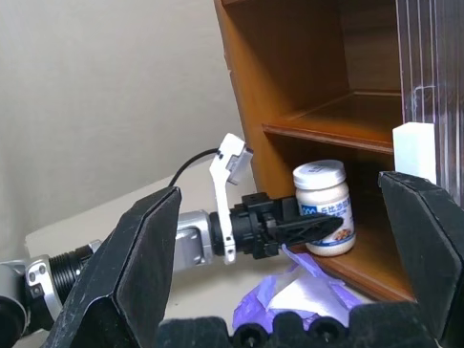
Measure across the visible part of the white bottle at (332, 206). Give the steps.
Actual size ≈ 5.3 cm
Edge pixels: (301, 212), (350, 203)
Apparent size = √((350 − 301)² + (212 − 203)²) = 50 px
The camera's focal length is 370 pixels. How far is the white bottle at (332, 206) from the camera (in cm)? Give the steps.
Distance from the camera = focal length × actual size ÷ apparent size = 370 × 5.3 ÷ 50 = 39.2 cm
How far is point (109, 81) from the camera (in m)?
0.867
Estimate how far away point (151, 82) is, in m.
0.919
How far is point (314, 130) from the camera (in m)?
0.389
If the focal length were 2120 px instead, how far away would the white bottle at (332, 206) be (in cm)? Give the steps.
Distance from the camera = focal length × actual size ÷ apparent size = 2120 × 5.3 ÷ 50 = 224.7 cm
